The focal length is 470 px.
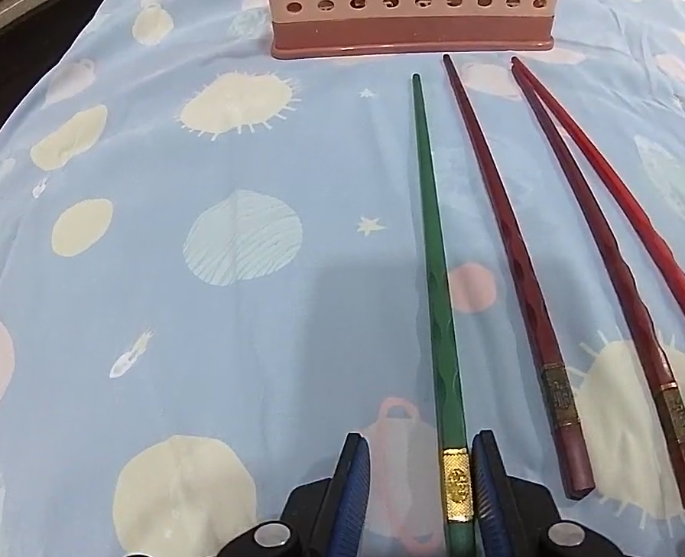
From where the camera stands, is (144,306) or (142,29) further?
(142,29)

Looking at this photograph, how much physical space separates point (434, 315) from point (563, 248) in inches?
2.29

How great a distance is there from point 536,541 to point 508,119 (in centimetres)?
19.3

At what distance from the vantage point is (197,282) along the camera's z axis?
0.540 ft

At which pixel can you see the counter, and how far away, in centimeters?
[128,301], 16.2 centimeters

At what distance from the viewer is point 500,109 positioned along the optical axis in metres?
0.215

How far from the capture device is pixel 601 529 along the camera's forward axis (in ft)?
0.322

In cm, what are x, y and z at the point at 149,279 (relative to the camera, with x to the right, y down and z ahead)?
(-7.3, -0.1, 16.8)

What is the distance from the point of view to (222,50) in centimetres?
28.3

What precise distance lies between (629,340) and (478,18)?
0.216 metres

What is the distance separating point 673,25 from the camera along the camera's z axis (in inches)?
11.68

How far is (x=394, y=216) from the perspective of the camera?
0.574 feet

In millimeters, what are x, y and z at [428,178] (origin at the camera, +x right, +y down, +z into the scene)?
(34, -41, 185)

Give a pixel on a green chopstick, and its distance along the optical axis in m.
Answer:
(437, 286), 0.151 m

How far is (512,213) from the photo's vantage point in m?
0.167

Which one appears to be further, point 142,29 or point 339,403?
point 142,29

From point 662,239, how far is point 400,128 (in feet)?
0.411

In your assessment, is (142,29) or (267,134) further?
(142,29)

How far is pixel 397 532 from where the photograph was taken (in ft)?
0.348
